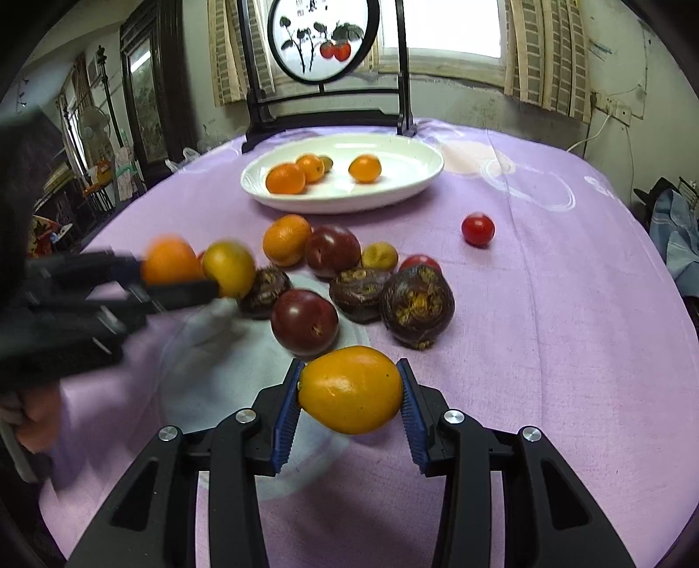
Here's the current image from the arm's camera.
**What's the as-the-crow-flies distance from the purple cloth at [545, 328] to the yellow-orange fruit at [349, 388]?
(A) 15.1 cm (B) 7.2 cm (C) 3.5 cm (D) 1.7 cm**
A

**how wide is the yellow-orange fruit, more than 2 cm?
(A) Yes (B) No**
A

**depth from camera for the purple cloth
(A) 1.7 cm (B) 15.3 cm (C) 3.5 cm (D) 7.3 cm**
B

**Please report the distance between the lens and the yellow-orange fruit.
(A) 35.3 cm (B) 69.4 cm (C) 9.1 cm (D) 18.0 cm**
C

